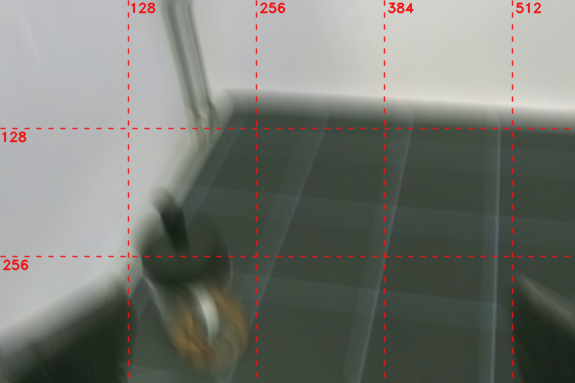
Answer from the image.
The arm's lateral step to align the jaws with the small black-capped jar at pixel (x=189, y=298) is 10 cm to the left.
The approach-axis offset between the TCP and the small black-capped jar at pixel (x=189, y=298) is 17 cm.
